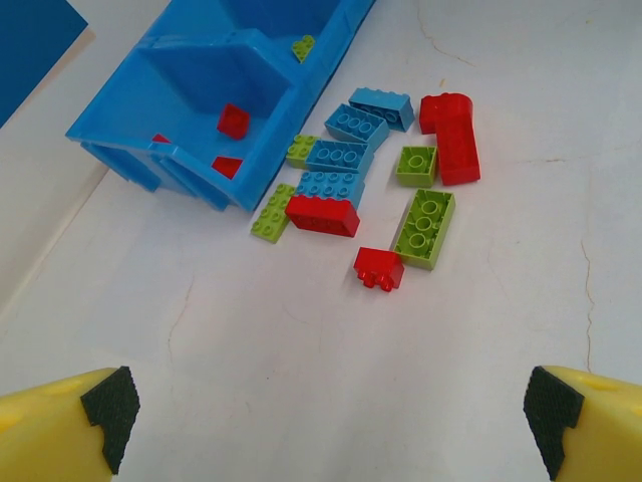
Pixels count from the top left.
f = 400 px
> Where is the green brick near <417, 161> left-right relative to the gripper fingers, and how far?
I'd say 8.4 cm to the right.
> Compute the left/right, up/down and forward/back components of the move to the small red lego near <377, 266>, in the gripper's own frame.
The fingertips will meet the small red lego near <377, 266> after a gripper-frame move of 4.1 cm to the right, 8.0 cm down and 20.1 cm forward.
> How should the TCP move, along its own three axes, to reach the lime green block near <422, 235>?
Move 7.8 cm to the right, 6.1 cm down and 21.8 cm forward.
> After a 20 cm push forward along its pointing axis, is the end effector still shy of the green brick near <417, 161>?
yes
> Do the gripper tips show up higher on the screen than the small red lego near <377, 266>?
No.
